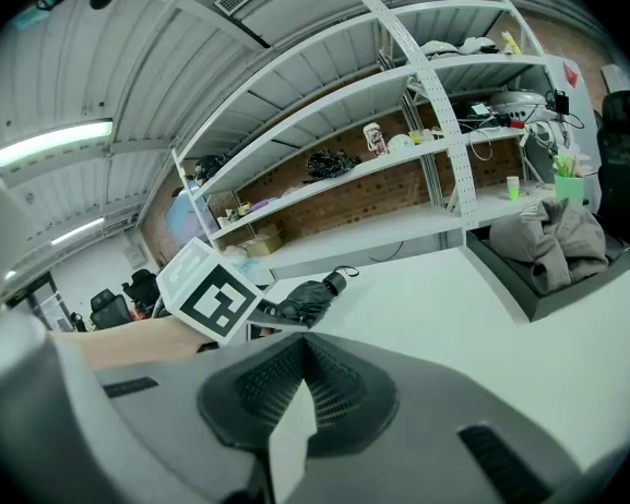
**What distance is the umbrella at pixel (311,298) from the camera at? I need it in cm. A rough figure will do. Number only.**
27

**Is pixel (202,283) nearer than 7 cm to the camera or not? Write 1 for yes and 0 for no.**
0

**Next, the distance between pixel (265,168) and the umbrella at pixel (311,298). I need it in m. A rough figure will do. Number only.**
1.65

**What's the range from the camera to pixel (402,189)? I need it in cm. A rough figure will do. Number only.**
130

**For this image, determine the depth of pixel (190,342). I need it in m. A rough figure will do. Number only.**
0.13

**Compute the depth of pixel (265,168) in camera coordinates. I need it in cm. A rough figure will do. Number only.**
155

